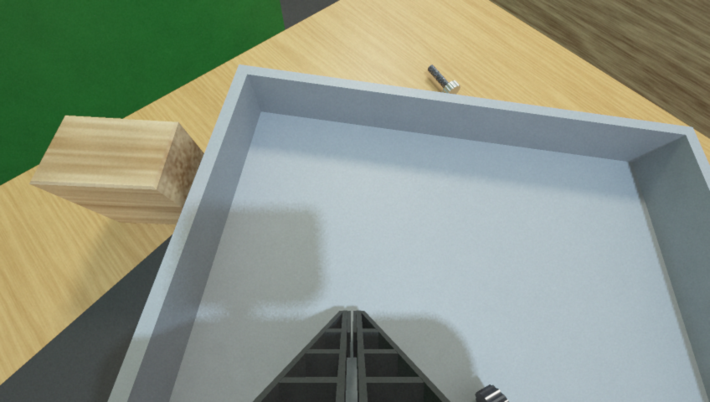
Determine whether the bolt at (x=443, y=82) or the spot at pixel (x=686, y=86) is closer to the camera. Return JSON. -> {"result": "bolt at (x=443, y=82)"}
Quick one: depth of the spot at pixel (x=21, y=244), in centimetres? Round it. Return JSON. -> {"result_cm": 14}
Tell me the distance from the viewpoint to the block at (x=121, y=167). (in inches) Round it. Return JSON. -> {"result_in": 4}
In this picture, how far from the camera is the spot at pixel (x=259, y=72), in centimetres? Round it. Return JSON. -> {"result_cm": 15}
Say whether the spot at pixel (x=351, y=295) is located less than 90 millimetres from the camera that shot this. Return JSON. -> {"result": false}
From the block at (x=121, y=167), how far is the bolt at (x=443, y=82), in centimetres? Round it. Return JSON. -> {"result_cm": 18}
